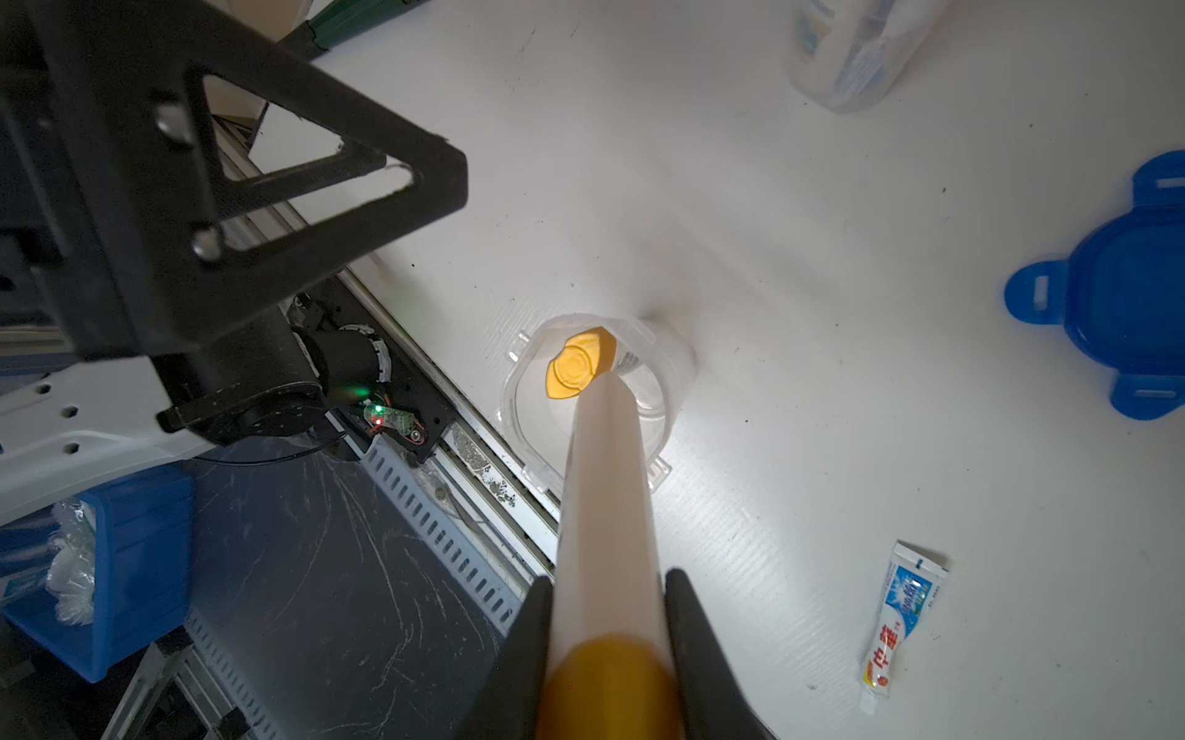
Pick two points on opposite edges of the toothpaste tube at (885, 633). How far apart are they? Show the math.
Physical size ≈ 9.3 cm
Edges: (862, 680), (923, 557)
Size in the image = √((923 - 862)² + (680 - 557)²) = 137 px
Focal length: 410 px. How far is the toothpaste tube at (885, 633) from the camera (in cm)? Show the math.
Depth = focal length × physical size / size in the image = 410 × 9.3 / 137 = 27.8 cm
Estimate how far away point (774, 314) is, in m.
0.283
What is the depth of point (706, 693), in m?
0.057
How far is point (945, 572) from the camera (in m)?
0.268
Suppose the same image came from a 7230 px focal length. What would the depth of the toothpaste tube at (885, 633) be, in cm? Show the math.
Depth = focal length × physical size / size in the image = 7230 × 9.3 / 137 = 490.8 cm
